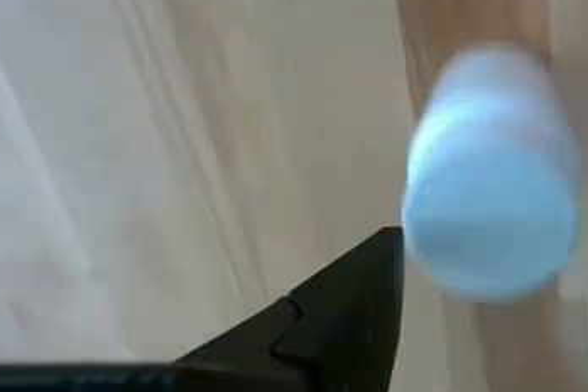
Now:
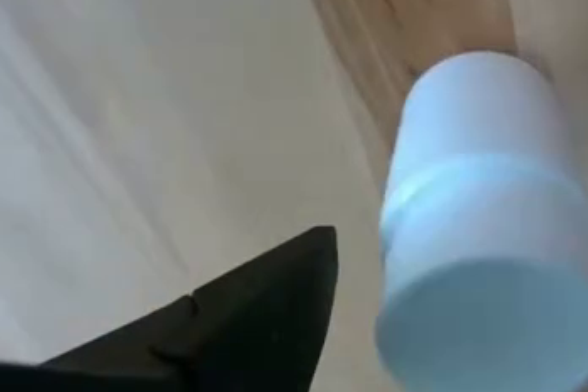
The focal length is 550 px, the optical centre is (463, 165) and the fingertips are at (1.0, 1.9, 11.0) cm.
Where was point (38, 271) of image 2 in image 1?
[147, 273]
